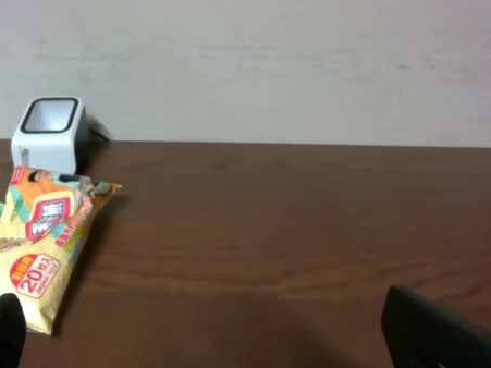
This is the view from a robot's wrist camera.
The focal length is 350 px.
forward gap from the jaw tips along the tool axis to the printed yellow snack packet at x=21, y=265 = 16.6 cm.
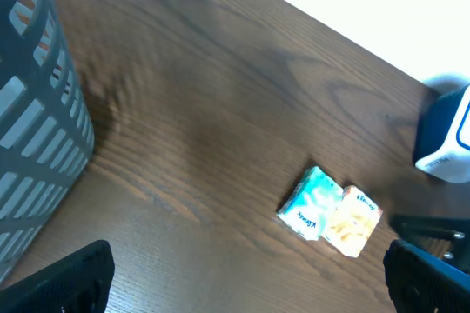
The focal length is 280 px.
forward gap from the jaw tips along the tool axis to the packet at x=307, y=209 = 19.8 cm.
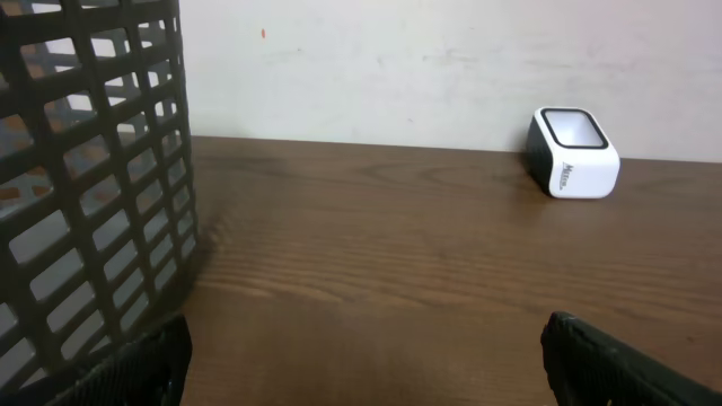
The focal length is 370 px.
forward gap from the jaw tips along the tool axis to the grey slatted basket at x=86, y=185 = 9.8 cm.
